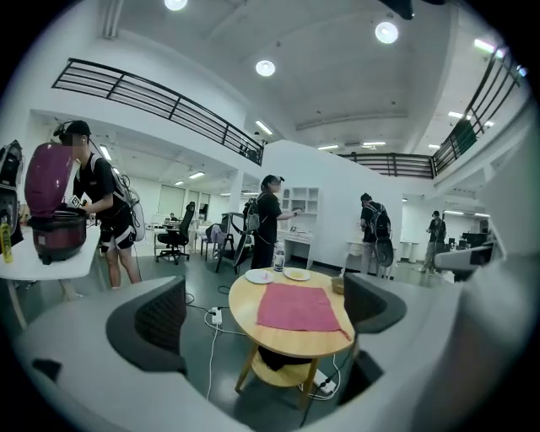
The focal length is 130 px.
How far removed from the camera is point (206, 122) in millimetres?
2609

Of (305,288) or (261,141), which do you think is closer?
(305,288)

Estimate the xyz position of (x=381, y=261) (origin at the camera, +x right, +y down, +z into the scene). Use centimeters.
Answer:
(178.5, 72.9, 154.0)

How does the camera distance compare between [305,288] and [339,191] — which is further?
[339,191]

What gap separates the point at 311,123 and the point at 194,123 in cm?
504.0

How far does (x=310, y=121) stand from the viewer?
193.72 inches

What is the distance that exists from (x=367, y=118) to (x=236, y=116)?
16.758 ft

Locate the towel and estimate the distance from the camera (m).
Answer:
[298, 306], 0.418 m

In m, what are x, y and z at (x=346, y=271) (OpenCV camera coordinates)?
(1.748, 1.267, 2.451)

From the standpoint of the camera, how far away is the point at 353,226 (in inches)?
99.74

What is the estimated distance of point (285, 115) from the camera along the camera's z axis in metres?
4.796

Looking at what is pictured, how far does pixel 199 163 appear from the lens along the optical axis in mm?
3189

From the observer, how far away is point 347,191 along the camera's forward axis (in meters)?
2.669

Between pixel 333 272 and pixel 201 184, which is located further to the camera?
pixel 201 184

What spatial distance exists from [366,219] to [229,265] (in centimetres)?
270.4

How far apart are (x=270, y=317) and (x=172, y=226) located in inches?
110.99

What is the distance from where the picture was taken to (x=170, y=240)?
2073mm

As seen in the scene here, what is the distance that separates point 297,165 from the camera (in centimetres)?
337.6
